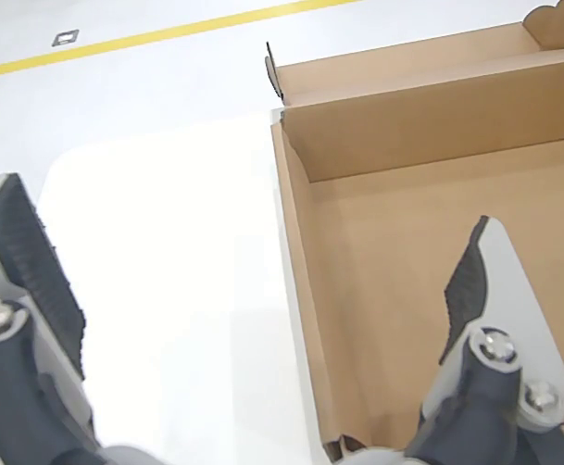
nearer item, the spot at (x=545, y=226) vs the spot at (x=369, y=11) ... spot at (x=545, y=226)
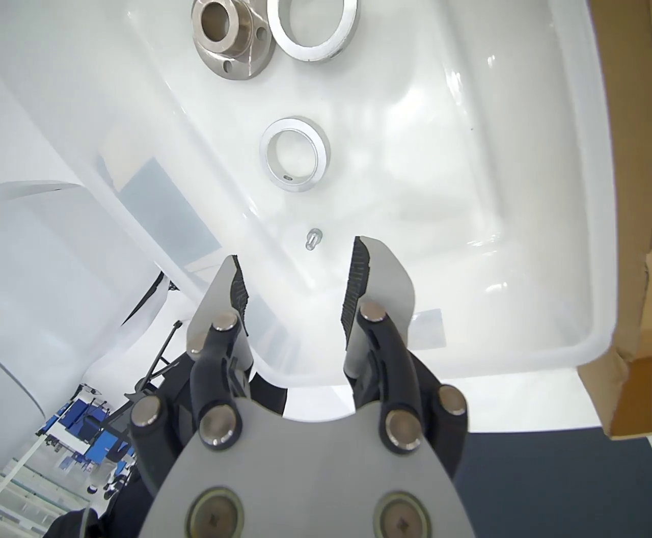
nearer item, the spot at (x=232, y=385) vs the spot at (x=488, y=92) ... spot at (x=232, y=385)
